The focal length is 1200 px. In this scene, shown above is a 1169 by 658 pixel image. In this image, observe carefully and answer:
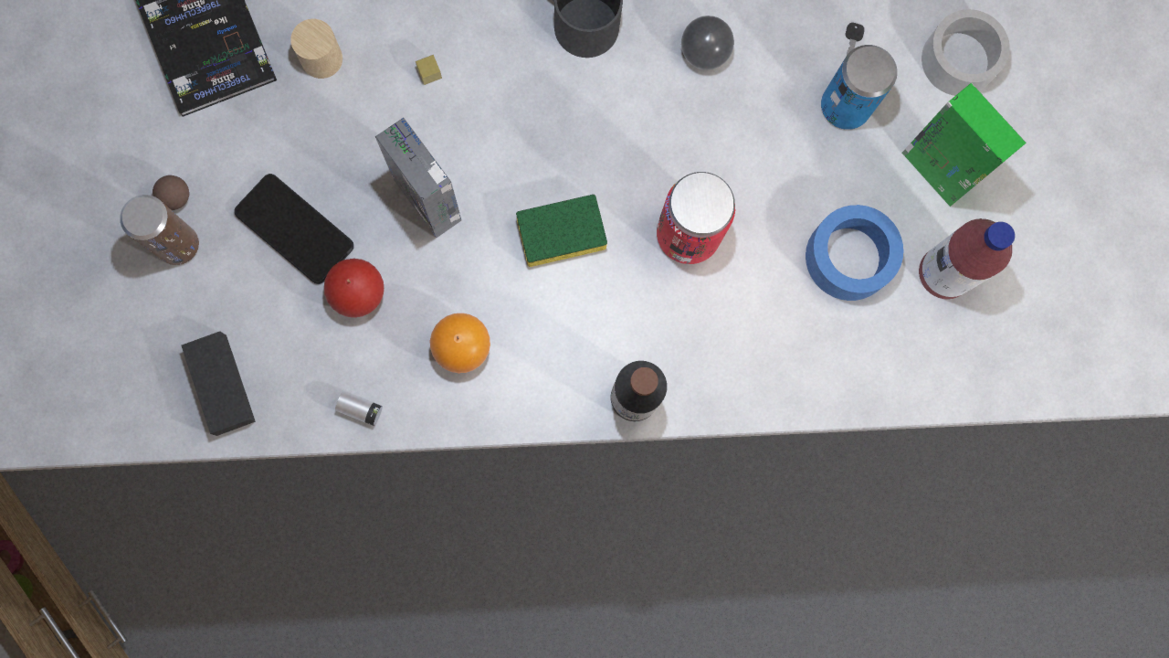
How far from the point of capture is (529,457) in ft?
7.657

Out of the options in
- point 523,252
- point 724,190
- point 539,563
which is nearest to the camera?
point 724,190

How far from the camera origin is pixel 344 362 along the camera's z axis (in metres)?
1.467

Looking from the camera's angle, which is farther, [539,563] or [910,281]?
[539,563]

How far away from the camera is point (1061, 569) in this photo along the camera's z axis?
91.58 inches

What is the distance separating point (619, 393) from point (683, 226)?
0.668ft

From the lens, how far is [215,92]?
151.0cm

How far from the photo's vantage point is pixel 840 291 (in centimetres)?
146.2

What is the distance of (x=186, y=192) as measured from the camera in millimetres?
1471

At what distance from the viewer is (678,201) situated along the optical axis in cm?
137.1

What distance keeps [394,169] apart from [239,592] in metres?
1.199

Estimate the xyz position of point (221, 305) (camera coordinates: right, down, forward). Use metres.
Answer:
(-0.446, -0.029, 1.475)

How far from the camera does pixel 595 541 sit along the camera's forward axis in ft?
7.577

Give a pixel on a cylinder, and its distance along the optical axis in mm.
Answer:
(317,48), 1471 mm

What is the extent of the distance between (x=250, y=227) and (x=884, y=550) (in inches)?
55.63

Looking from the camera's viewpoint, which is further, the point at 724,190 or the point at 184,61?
the point at 184,61

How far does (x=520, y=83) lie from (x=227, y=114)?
37.1 centimetres

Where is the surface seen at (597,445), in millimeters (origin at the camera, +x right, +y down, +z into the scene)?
(26, 227, 2342)
